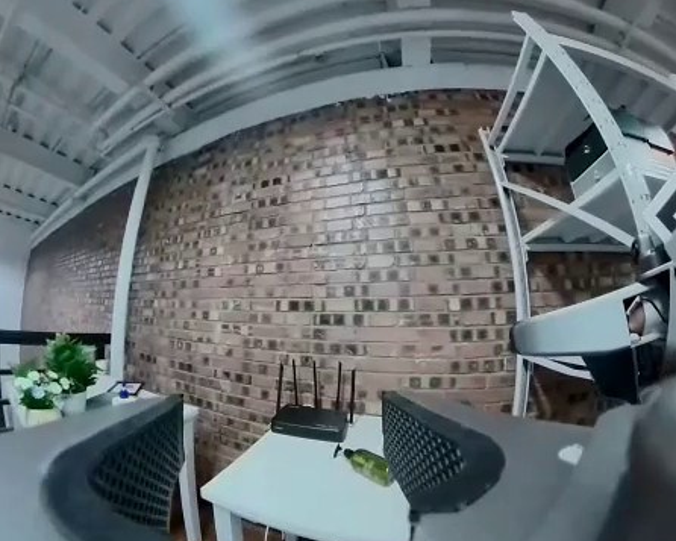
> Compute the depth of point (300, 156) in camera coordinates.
Around 115.9 centimeters.
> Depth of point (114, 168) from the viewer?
The depth is 141.6 centimeters.
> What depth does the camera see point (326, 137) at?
About 115.8 centimeters from the camera.
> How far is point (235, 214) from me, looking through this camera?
I'd estimate 115.8 centimeters.
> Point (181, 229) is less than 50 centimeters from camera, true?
No.
